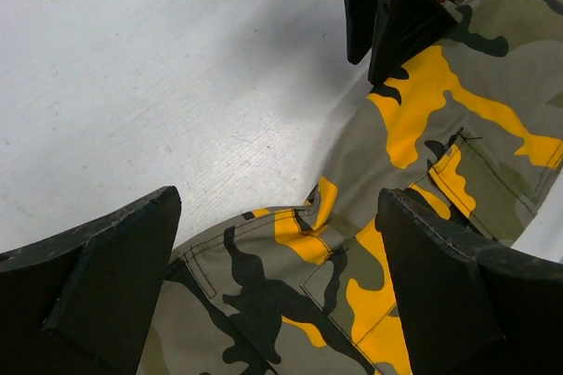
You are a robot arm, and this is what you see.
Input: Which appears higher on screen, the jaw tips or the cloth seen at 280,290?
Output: The jaw tips
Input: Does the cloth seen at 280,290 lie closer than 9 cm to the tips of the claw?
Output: No
